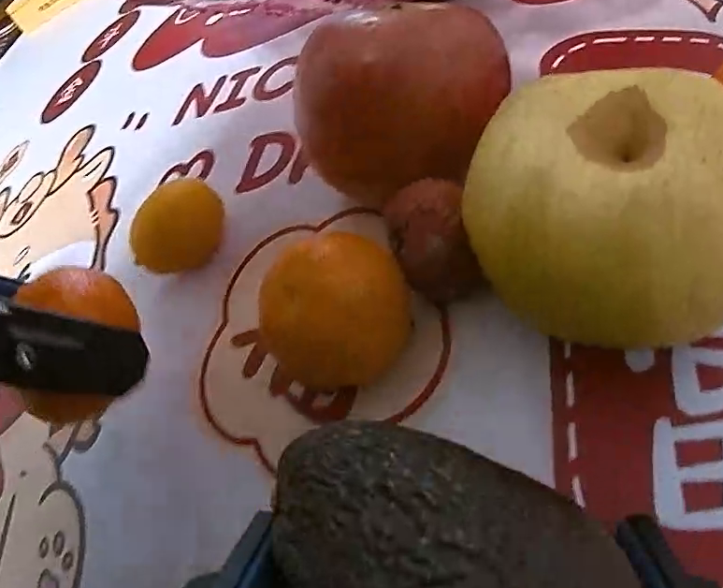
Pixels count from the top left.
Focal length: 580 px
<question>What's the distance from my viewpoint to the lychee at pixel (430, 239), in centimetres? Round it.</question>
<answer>approximately 14 centimetres</answer>
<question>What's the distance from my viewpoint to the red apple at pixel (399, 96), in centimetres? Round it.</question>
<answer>approximately 14 centimetres</answer>
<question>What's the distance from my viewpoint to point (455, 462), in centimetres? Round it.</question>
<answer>approximately 9 centimetres</answer>
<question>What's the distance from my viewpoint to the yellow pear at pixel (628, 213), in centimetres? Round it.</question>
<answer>approximately 9 centimetres</answer>
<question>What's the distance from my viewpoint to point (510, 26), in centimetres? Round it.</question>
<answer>approximately 22 centimetres</answer>
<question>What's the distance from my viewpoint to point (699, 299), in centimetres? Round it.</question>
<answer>approximately 10 centimetres</answer>
